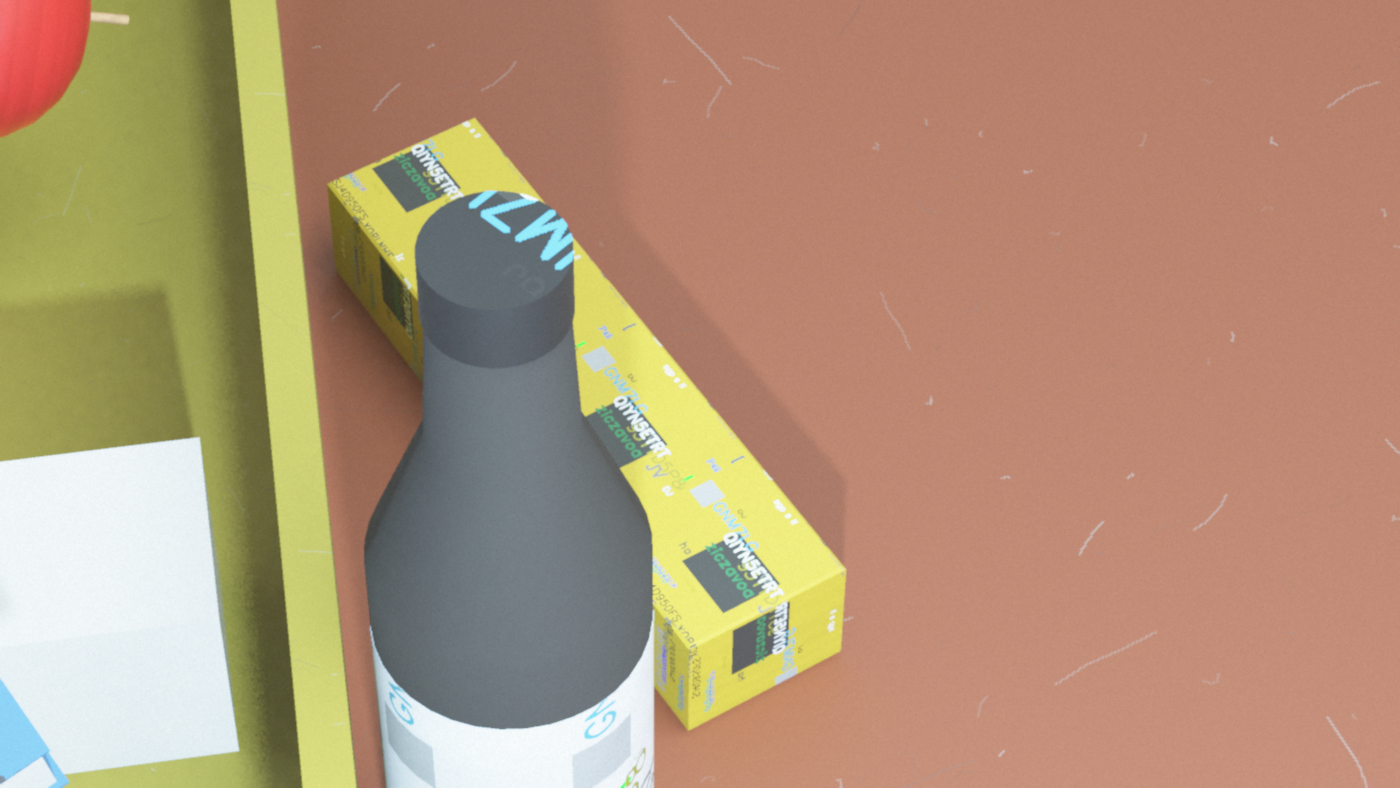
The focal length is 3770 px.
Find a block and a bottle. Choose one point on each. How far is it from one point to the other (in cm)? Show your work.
Block: pixel (115, 606), depth ~ 87.1 cm
Bottle: pixel (508, 533), depth ~ 74.7 cm
Offset in the image plane ~ 9.9 cm
Depth offset = 87.1 - 74.7 = 12.4 cm
Total distance = sqrt(offset in the image plane**2 + depth offset**2) = sqrt(9.9**2 + 12.4**2) = 15.9 cm
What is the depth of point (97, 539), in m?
0.883
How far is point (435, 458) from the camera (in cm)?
74.4
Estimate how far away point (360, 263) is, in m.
0.990
